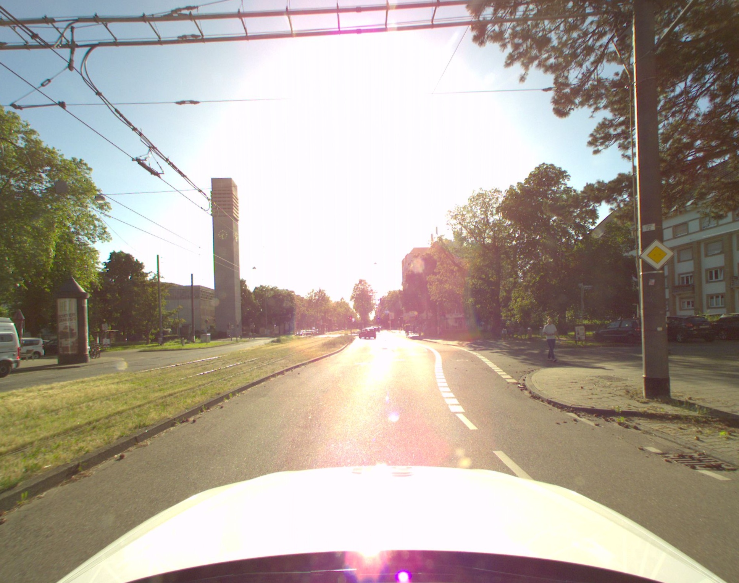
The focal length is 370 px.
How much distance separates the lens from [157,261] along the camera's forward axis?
50275 millimetres

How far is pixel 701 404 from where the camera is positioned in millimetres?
5873

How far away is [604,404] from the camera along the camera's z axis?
6.50 m

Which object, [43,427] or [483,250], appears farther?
[483,250]

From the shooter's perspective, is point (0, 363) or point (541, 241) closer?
point (0, 363)

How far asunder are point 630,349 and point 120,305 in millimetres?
71815

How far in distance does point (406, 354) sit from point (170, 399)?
13392mm

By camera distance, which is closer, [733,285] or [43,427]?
[43,427]

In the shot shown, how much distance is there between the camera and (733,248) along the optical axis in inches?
1615

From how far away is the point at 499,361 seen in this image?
1502cm

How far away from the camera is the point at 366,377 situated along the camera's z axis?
11262 millimetres

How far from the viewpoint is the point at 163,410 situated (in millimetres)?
6463

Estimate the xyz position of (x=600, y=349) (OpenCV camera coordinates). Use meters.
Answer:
(11.84, 2.95, 18.54)

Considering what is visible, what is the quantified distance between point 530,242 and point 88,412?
105ft

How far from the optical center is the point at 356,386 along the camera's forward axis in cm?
934

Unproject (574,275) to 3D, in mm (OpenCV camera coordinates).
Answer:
(17185, -1279, 30907)

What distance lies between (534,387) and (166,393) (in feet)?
27.7

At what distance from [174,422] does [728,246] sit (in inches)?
2229

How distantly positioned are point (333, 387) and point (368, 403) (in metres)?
2.31

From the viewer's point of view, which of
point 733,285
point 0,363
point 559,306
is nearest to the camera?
point 0,363

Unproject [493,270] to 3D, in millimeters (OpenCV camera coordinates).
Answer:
(11012, -1752, 32940)

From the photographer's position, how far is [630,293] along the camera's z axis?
90.4ft

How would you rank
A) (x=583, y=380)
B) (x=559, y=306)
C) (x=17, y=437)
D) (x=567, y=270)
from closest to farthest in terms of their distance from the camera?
(x=17, y=437)
(x=583, y=380)
(x=559, y=306)
(x=567, y=270)
